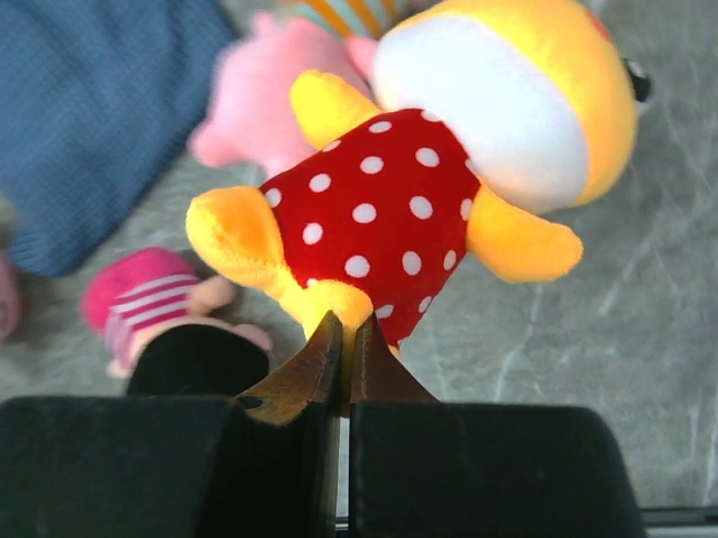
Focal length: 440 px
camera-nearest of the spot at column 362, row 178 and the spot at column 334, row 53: The spot at column 362, row 178
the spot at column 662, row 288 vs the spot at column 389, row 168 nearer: The spot at column 389, row 168
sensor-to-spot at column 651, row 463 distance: 30.5 centimeters
